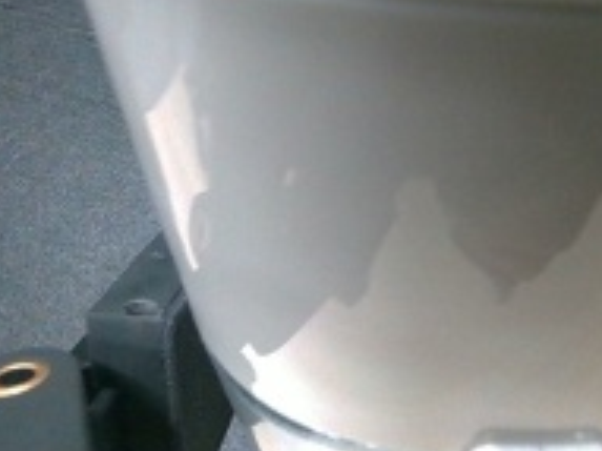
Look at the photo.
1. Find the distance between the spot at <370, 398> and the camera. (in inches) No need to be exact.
2 in
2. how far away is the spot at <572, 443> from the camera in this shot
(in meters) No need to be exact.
0.06 m
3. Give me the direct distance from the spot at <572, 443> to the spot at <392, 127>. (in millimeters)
35 mm
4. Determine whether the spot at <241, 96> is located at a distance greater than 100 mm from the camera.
no
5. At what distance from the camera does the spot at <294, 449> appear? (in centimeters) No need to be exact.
7 cm
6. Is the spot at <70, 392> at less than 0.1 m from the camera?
yes
